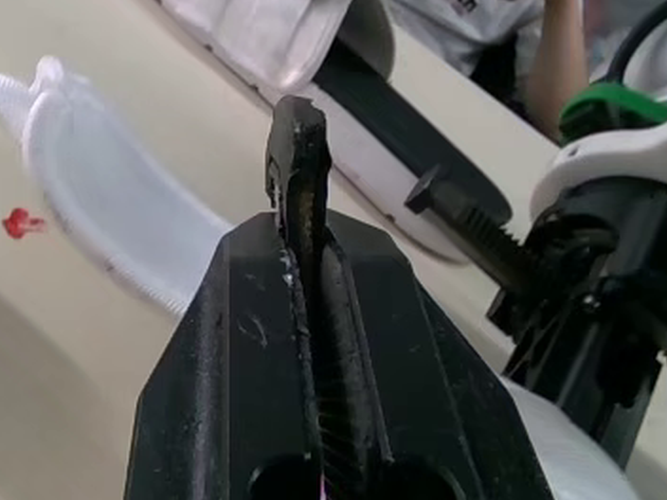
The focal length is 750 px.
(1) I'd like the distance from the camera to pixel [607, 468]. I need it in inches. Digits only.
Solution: 6.6
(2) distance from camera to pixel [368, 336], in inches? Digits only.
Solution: 2.8
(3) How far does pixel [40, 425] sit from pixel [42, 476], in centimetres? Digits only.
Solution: 1.2
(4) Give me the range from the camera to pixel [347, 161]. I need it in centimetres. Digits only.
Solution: 35.0
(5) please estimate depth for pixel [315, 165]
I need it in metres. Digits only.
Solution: 0.084
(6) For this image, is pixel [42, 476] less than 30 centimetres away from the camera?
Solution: yes
